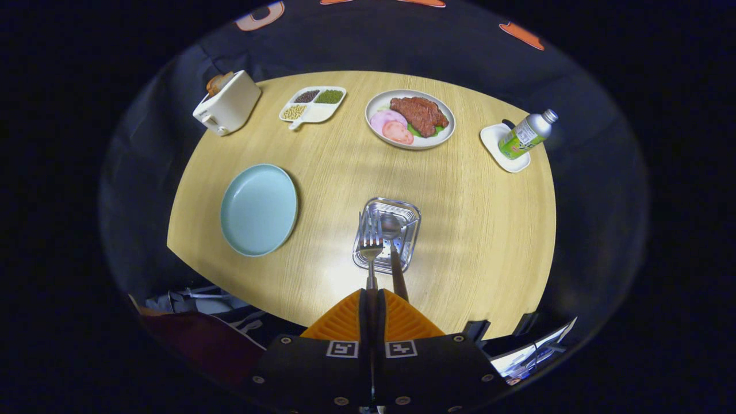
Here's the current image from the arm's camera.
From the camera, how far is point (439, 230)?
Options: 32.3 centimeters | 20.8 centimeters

32.3 centimeters

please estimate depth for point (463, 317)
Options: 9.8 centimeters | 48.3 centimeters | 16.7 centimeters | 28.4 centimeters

28.4 centimeters

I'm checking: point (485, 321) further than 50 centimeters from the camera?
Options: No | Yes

No

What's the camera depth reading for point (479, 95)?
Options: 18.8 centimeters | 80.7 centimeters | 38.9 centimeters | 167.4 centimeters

38.9 centimeters

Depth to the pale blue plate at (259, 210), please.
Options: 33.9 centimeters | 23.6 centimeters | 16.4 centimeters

33.9 centimeters

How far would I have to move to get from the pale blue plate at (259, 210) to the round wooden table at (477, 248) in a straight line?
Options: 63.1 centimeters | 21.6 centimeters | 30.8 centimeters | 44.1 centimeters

44.1 centimeters

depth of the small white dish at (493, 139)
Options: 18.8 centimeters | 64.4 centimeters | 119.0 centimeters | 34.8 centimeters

34.8 centimeters

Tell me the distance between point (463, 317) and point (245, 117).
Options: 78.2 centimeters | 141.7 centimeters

78.2 centimeters

